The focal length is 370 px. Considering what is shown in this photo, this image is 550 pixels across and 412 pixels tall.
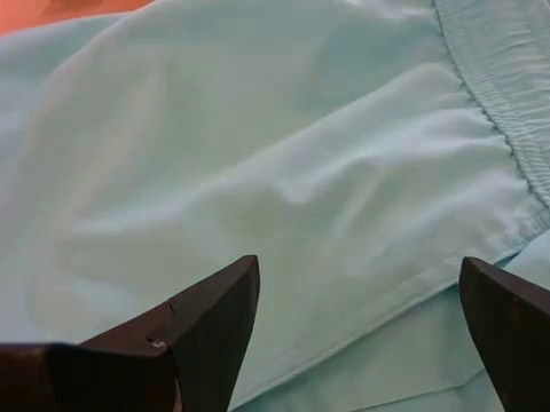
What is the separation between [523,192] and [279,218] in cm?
12.7

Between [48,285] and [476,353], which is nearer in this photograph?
[476,353]

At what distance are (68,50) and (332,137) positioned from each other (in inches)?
7.22

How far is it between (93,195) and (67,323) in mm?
69

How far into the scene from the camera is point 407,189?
0.620 feet

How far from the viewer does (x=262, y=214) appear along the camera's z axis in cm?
19.7

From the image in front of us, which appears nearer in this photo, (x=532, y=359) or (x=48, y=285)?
(x=532, y=359)

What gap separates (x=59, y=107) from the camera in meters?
0.24

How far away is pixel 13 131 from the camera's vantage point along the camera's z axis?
0.805 feet

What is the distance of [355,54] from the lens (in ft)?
0.77

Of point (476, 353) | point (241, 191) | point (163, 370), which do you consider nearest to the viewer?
point (163, 370)

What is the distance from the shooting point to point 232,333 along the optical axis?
86mm

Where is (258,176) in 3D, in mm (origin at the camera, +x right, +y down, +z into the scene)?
(-8, -16, 204)

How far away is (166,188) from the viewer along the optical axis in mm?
219

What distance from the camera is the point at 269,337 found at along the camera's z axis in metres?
0.17

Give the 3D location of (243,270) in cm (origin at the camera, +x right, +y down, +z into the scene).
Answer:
(-0.8, 1.6, 9.4)

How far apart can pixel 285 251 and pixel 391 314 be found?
59mm

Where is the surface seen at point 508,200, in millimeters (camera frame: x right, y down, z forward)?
(118, -3, 176)

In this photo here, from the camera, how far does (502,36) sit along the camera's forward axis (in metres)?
0.22

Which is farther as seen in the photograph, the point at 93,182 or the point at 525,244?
the point at 93,182

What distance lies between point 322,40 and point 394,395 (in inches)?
8.11

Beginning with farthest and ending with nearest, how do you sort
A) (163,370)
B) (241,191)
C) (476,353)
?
(241,191)
(476,353)
(163,370)

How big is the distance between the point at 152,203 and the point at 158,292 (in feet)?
0.17
